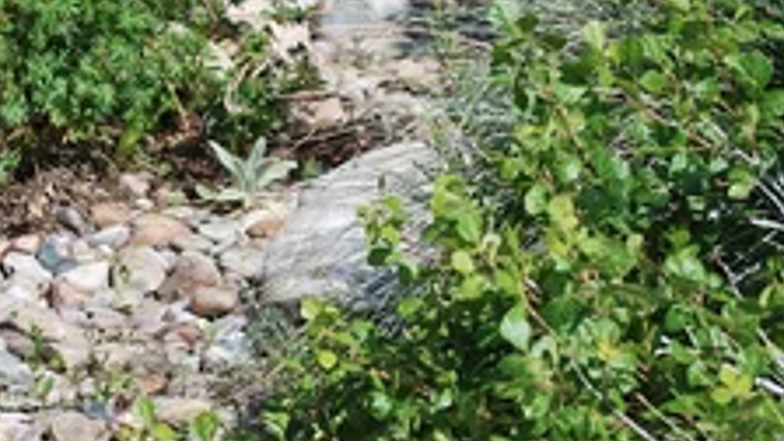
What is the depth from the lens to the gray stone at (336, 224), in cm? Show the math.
Edges: (391, 145), (294, 313)
True span across the view: about 33.3 cm
Span in pixels = sqrt((391 - 294)^2 + (313 - 145)^2) = 194 px
Focal length: about 2750 px
Distance = focal length * true span / span in pixels = 2750 * 33.3 / 194 = 472.0 cm
